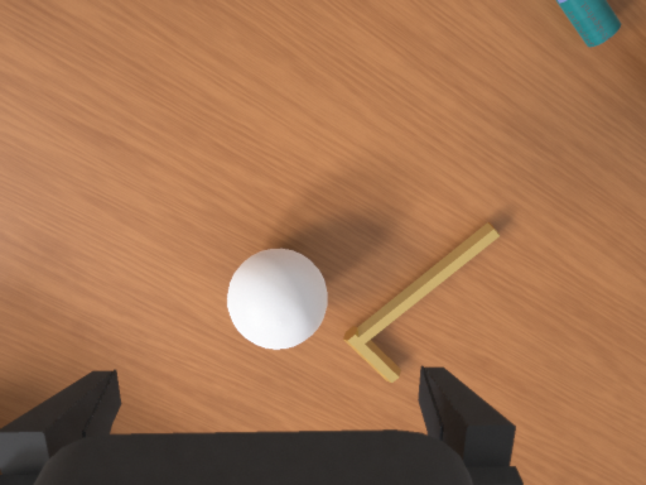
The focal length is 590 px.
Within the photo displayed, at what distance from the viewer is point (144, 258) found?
265mm

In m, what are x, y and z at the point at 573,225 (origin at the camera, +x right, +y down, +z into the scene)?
(0.117, -0.008, 0.277)

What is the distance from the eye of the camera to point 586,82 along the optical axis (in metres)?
0.252

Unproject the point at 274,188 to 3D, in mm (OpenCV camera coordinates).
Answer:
(-21, -23, 258)

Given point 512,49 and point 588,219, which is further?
point 588,219

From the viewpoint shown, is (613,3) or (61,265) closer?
(613,3)

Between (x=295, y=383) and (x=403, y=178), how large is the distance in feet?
0.380

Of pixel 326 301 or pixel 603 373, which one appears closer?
pixel 326 301

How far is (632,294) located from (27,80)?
0.957 ft

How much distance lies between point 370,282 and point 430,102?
86mm

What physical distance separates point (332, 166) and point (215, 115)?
5.4cm

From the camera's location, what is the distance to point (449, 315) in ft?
0.948

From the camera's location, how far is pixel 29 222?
0.254 metres

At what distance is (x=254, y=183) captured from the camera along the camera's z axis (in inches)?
10.08

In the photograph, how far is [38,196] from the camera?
0.250 meters

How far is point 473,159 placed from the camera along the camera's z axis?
260 millimetres

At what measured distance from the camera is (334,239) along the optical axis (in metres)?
0.269

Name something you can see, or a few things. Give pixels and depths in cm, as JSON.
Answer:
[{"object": "hex key", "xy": [409, 298], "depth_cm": 27.4}, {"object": "ball", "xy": [278, 298], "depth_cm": 23.3}]
